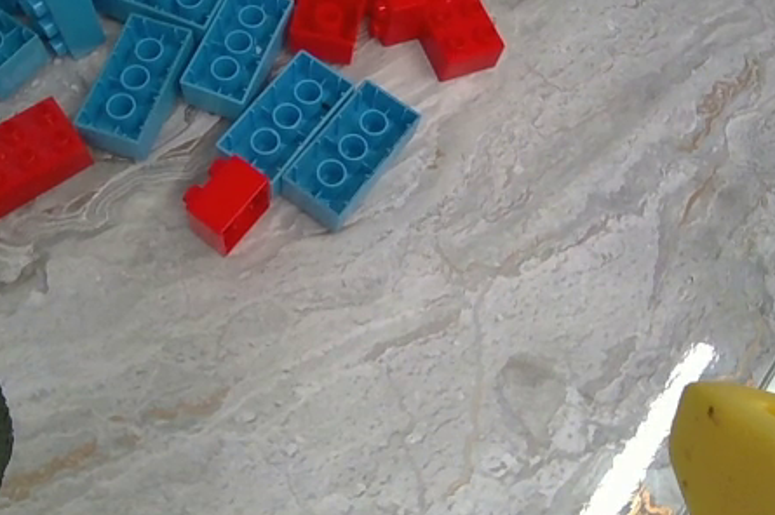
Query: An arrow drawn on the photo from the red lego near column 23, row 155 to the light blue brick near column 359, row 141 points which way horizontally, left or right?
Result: Right
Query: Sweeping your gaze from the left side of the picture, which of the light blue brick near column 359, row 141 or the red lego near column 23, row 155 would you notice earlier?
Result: The red lego
